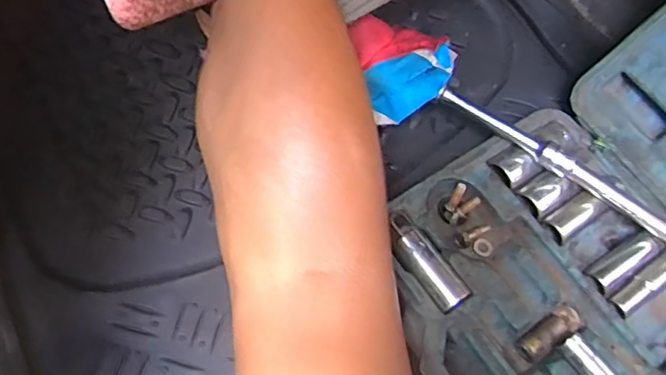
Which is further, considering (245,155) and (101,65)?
(101,65)

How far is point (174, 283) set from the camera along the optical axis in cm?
35.0

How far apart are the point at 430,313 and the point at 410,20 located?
0.788 ft

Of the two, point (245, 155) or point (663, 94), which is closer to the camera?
point (245, 155)

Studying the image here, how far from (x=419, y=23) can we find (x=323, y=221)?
0.820 ft

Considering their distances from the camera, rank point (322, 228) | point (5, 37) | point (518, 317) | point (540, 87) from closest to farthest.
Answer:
1. point (322, 228)
2. point (518, 317)
3. point (5, 37)
4. point (540, 87)

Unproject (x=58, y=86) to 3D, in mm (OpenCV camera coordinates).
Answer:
(-183, -67, 368)

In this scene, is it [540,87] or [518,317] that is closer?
[518,317]

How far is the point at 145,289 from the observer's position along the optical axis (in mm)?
347

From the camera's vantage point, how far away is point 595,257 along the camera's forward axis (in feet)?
1.129

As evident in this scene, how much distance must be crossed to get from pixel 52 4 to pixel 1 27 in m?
0.035

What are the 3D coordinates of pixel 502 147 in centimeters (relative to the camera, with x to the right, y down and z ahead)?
(11.3, -2.7, 36.6)

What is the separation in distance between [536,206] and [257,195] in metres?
0.188

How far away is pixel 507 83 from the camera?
0.428 m

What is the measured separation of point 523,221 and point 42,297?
297 millimetres

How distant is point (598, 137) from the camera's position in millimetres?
371

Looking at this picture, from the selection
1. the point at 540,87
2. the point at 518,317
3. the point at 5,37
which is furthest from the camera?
the point at 540,87

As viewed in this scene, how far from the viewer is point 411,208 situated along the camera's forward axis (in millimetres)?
340

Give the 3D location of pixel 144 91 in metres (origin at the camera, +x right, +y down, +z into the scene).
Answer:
(-0.132, -0.068, 0.388)

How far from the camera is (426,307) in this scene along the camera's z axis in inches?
12.36

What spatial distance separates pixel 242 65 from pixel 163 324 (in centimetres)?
17.4

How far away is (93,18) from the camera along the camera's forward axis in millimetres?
379

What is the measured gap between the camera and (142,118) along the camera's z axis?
0.384 meters
